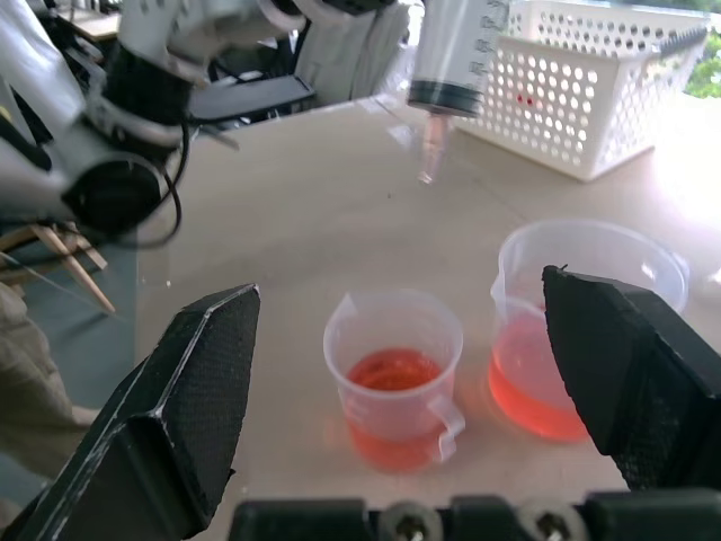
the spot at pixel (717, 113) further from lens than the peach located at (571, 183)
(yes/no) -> not in frame
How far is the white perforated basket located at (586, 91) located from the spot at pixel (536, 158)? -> 98 mm
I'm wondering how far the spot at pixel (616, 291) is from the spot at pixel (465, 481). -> 217 mm
